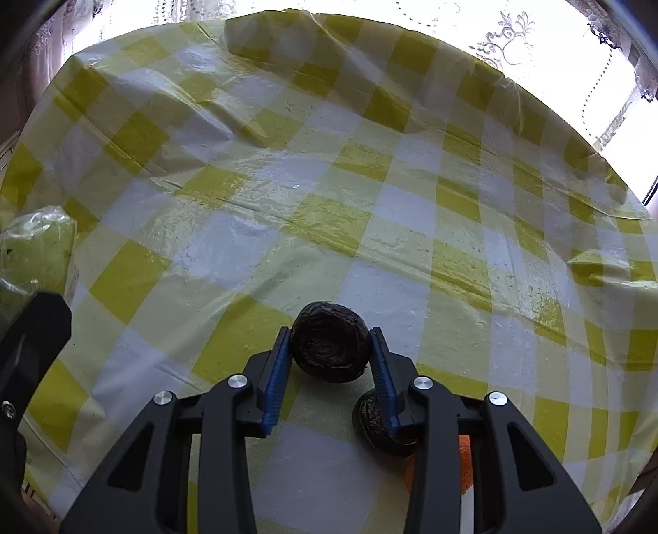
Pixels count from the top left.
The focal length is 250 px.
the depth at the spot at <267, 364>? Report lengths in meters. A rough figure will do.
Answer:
0.09 m.
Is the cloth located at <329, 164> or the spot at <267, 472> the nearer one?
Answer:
The nearer one is the spot at <267, 472>.
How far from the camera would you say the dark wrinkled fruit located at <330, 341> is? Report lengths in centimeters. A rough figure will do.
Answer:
Roughly 11 cm from the viewpoint.
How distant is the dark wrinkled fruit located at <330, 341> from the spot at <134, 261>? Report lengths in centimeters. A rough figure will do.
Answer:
The distance is about 15 cm.
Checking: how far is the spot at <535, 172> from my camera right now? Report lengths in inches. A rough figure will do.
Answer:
Looks like 11 in.
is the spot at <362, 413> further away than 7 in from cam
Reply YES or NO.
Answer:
NO
